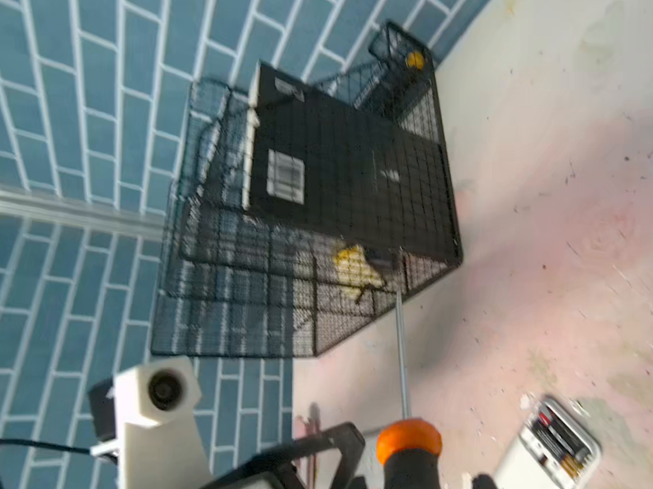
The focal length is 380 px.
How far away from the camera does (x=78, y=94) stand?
627 mm

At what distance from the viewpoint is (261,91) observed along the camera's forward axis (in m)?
0.358

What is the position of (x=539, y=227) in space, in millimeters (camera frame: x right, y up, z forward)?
(183, 15, 295)

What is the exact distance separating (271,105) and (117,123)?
16.04 inches

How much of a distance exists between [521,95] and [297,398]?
632 mm

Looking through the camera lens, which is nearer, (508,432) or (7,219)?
(508,432)

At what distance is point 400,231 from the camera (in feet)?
1.180

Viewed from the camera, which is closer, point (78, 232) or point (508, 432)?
point (508, 432)

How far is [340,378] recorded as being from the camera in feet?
1.950

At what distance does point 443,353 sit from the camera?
379mm

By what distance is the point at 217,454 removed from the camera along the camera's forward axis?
74.3 cm

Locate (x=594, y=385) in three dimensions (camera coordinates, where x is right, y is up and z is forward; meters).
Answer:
(0.187, -0.092, 0.224)

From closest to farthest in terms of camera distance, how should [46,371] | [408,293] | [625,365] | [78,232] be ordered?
1. [625,365]
2. [408,293]
3. [46,371]
4. [78,232]

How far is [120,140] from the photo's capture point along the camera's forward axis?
0.698 meters

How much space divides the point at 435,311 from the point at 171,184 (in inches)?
22.51

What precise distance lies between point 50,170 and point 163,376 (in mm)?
679

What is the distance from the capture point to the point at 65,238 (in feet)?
2.710

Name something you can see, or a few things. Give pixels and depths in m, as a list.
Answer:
- screwdriver (409,485): 0.081 m
